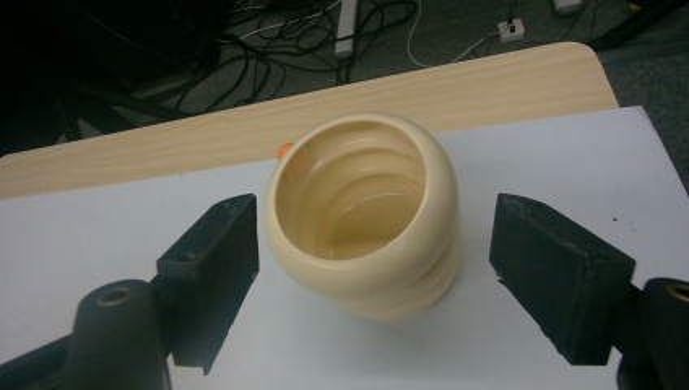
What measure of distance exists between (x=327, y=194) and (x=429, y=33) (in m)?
1.244

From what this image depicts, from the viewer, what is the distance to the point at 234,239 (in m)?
0.081

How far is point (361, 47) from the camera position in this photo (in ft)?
4.435

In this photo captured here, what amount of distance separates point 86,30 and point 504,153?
4.899 feet

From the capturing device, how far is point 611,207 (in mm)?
224

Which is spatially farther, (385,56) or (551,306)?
(385,56)

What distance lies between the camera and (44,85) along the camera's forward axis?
120.2cm

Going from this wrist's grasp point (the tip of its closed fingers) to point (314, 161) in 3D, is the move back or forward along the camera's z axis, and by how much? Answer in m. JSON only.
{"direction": "forward", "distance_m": 0.100}

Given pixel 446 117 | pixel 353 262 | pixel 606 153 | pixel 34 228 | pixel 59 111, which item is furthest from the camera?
pixel 59 111

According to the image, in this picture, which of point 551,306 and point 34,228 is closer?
point 551,306

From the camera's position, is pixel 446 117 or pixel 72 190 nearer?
pixel 446 117

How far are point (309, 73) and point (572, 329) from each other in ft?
4.613

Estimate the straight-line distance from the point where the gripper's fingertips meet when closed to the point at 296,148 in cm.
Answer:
9.9

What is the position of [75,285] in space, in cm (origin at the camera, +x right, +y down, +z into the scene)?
(-26.0, 8.8, 33.9)

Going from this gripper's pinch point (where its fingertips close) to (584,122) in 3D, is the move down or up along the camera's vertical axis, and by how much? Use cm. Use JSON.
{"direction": "up", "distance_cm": 5.9}

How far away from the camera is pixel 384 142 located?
0.690 ft

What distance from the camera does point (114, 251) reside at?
34.4 cm

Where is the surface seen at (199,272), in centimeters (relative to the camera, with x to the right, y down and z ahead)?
(-2.7, 1.5, 6.6)

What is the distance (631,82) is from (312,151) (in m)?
1.141

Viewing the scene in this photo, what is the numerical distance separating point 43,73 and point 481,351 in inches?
61.26

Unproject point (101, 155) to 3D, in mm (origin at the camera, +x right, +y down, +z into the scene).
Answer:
(-319, -52, 461)

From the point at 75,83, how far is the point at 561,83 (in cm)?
155.3

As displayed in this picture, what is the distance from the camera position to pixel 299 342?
0.808 feet

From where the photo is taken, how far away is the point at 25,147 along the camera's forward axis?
1188 millimetres

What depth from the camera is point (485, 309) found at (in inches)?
8.64

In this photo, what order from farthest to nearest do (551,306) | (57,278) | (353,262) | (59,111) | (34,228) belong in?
(59,111) → (34,228) → (57,278) → (353,262) → (551,306)

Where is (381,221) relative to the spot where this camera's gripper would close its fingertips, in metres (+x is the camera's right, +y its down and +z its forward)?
(0.017, 0.013, 0.138)
